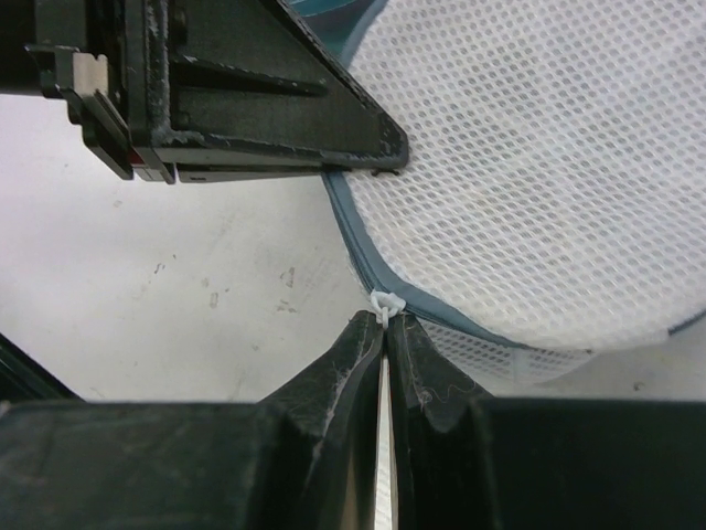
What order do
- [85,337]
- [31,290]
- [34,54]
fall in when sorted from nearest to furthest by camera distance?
[34,54] → [85,337] → [31,290]

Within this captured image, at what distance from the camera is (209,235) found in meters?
0.374

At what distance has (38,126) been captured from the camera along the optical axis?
49.8cm

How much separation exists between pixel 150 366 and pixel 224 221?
11.7 cm

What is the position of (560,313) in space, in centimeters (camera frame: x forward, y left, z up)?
(14.4, -6.5, -1.5)

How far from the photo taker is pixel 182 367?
344 mm

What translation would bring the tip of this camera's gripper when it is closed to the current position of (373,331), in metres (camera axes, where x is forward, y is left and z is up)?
(-0.020, 0.004, 0.000)

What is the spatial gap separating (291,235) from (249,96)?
198mm

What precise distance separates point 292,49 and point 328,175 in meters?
0.042

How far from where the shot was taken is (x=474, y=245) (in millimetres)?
156

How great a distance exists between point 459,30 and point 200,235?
262 mm

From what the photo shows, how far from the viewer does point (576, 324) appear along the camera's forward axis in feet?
0.464

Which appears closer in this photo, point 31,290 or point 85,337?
point 85,337

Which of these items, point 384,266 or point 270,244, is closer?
point 384,266

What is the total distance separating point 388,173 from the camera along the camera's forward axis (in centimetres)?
16.8

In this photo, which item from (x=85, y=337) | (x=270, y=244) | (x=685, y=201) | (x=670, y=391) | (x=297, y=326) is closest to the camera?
(x=685, y=201)

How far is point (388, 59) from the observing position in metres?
0.178

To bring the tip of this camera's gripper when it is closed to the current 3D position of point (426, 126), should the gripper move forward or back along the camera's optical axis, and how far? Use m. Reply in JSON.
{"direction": "forward", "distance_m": 0.024}

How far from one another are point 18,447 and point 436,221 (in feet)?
0.458

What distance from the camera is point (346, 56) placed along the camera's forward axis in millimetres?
180

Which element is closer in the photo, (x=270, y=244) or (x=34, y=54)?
(x=34, y=54)

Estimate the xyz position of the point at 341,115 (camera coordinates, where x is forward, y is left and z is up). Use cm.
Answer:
(15.9, 0.4, 4.9)

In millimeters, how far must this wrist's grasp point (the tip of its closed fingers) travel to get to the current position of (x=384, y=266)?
19

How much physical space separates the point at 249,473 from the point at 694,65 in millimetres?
188

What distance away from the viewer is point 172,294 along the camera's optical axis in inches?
14.52

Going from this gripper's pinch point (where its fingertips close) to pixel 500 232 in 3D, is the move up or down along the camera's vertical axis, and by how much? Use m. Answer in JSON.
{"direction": "up", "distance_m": 0.029}

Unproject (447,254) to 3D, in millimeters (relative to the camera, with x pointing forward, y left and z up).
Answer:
(156, -31, 3)
